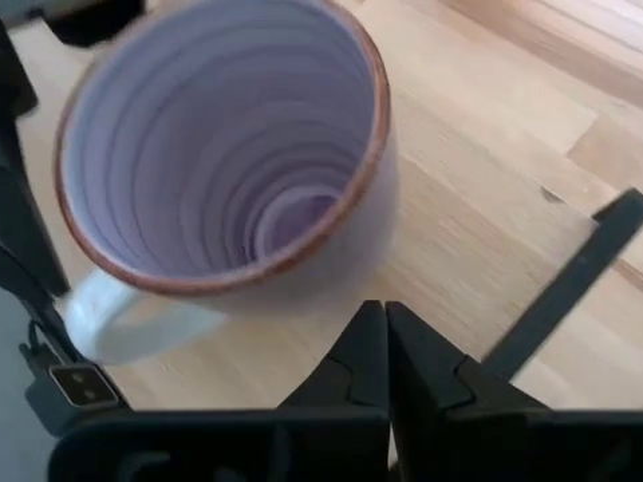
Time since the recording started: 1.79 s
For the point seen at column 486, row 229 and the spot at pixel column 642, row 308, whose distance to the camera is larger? the spot at pixel column 642, row 308
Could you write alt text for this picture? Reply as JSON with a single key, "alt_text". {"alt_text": "A pale mug with a brown rim above a light wooden surface, with black gripper parts in the foreground."}
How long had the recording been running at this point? 1.79 s
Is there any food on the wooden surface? No, none is visible.
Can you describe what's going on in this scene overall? A pale, ridged mug with a brown rim and a white handle is seen from above, tilted in the camera's view. Behind it is a light wooden surface with visible grain, and black gripper parts fill the bottom of the frame. Other dark equipment can be seen along the left side.
